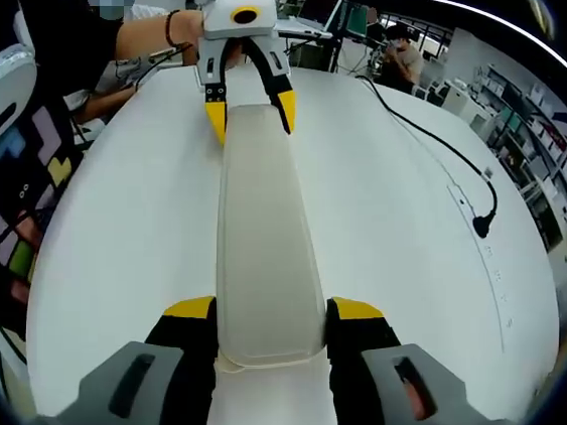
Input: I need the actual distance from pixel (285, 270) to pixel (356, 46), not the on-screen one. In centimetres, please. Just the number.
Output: 207.3
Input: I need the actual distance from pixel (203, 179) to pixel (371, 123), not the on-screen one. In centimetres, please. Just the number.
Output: 30.7
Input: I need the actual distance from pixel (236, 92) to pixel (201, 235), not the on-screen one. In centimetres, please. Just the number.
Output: 29.3
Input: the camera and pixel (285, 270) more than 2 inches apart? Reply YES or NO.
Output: YES
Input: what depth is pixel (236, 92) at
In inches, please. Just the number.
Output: 13.3
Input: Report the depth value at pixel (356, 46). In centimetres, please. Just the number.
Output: 138.4
